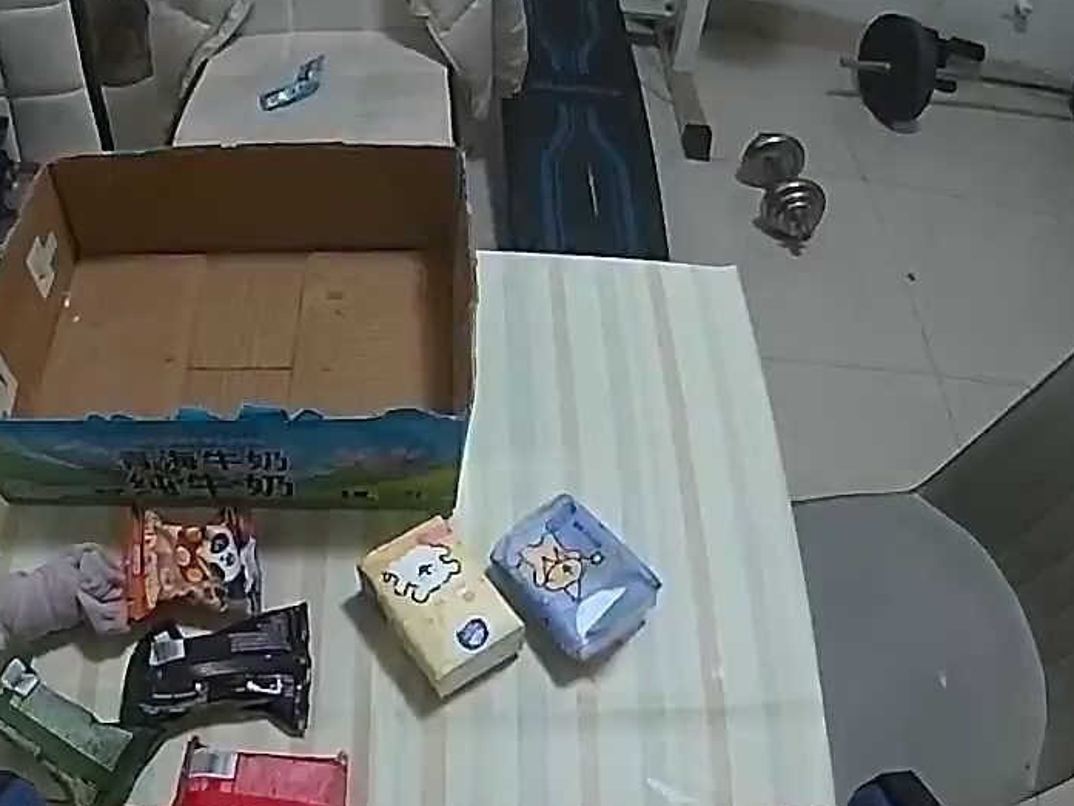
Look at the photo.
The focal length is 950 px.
If a grasp were aimed at the exact centre of this view, on which side of the gripper would the orange panda packet at pixel 188,563 be, left or right?
=> Left.
Exchanging the orange panda packet at pixel 188,563 with the yellow tissue pack at pixel 443,604, does the yellow tissue pack at pixel 443,604 travel toward the image's left or right side?
=> Left.
A horizontal line sweeps up the photo from the bottom edge. Which of the yellow tissue pack at pixel 443,604 or the green packet at pixel 54,735 does it touch first?
=> The green packet.
If x increases rightward in the image, is the image x of the green packet at pixel 54,735 minus the image x of the black packet at pixel 224,666 negative or positive?
=> Negative.
